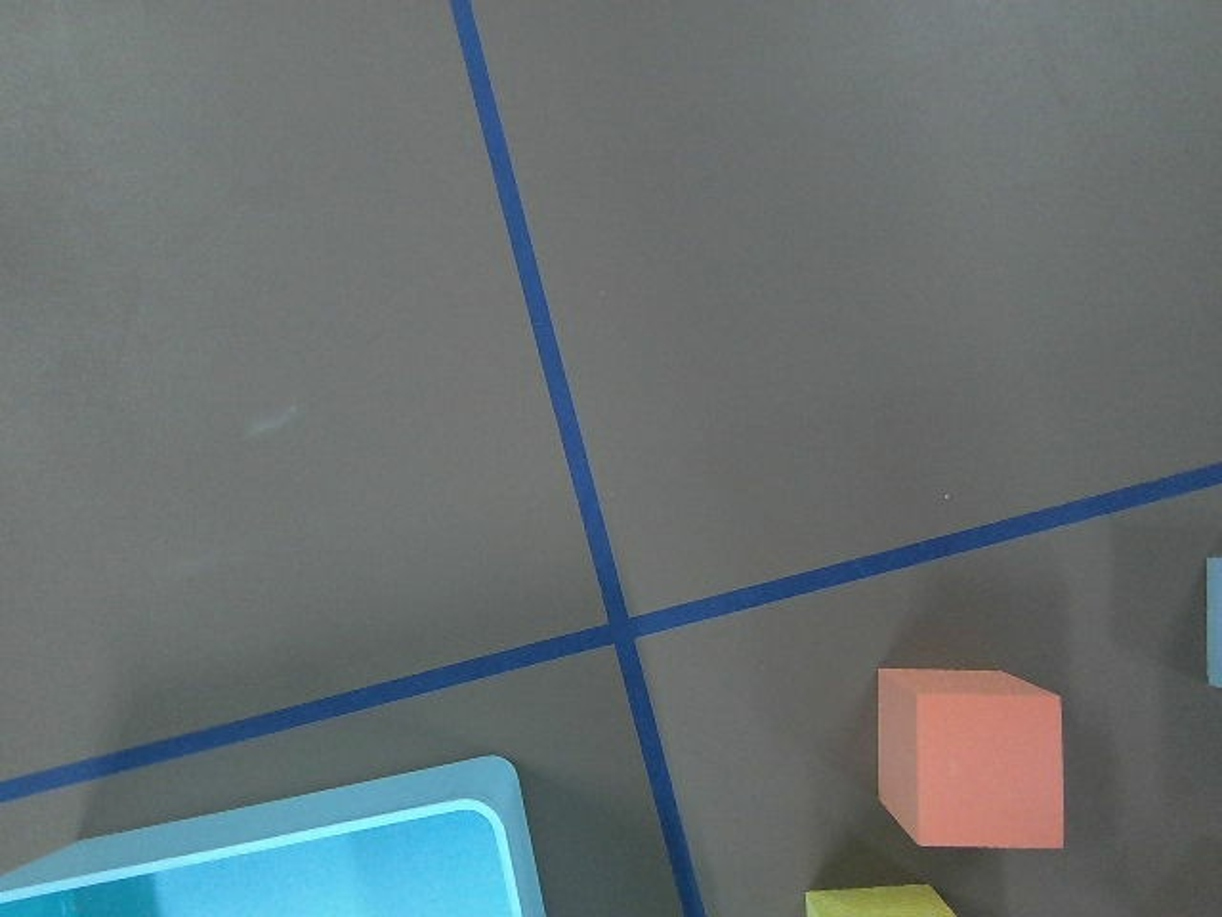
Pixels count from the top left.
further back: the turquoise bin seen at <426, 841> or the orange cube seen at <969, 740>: the turquoise bin
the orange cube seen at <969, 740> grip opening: 7.8 cm
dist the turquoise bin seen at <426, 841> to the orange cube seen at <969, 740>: 25.3 cm
